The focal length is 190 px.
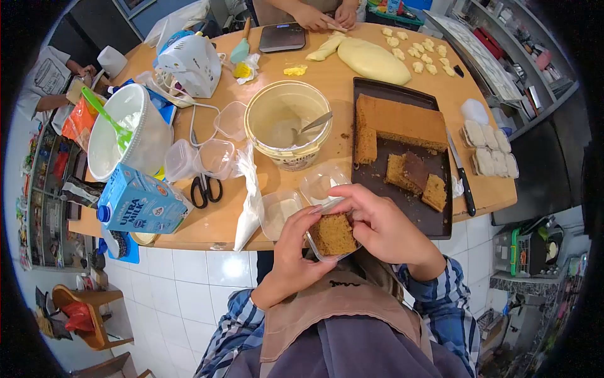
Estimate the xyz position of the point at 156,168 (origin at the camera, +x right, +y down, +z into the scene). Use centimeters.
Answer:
(-32.9, -5.0, 34.4)

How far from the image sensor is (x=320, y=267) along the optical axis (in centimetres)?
24.8

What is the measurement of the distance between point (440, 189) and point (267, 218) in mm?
364

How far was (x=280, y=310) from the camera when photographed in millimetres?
248

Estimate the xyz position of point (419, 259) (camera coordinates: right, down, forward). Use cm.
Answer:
(13.3, 7.9, 18.0)

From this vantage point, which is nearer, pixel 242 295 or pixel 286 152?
pixel 286 152

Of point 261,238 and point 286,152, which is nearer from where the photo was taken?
point 286,152

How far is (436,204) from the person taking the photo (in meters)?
0.329

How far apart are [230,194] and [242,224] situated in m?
0.085

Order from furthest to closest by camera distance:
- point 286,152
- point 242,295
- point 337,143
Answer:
point 337,143, point 242,295, point 286,152

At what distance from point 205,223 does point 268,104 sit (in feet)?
0.879

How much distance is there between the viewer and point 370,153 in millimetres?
336

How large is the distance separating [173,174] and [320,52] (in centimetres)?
47.0

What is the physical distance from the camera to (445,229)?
31.9cm

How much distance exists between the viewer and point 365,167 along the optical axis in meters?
0.373

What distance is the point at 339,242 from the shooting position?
0.249m

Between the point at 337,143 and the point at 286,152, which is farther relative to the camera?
the point at 337,143

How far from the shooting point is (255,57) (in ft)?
1.371

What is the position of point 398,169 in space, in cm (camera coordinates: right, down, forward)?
(19.0, -4.1, 35.0)

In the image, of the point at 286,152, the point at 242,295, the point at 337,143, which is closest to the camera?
the point at 286,152

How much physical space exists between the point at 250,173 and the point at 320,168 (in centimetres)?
13.6

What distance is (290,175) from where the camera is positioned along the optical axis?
379 mm

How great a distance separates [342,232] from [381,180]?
177 mm
